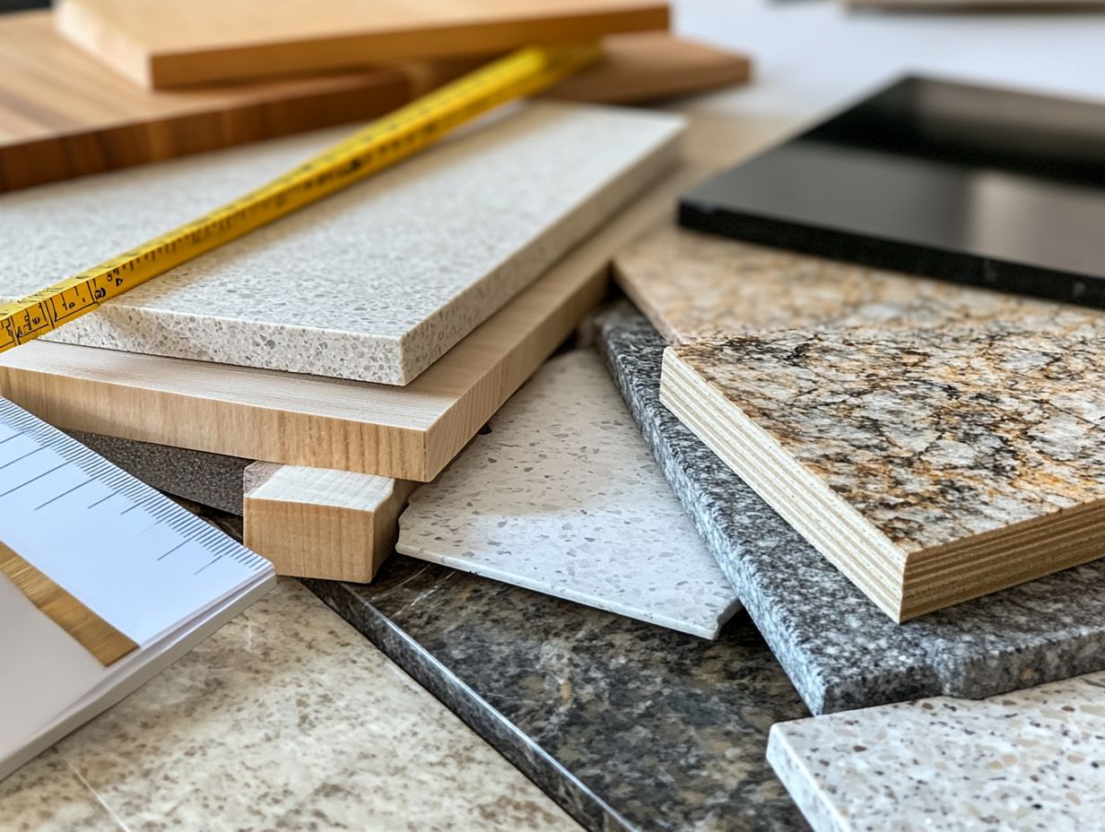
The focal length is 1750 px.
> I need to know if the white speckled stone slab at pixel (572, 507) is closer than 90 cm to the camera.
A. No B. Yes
B.
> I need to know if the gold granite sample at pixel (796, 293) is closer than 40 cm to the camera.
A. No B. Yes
A.
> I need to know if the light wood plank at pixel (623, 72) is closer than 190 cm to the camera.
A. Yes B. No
A.
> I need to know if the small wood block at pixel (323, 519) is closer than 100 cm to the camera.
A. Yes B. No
A.
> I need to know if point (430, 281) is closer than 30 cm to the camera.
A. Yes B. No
B.
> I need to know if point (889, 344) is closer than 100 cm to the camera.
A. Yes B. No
A.
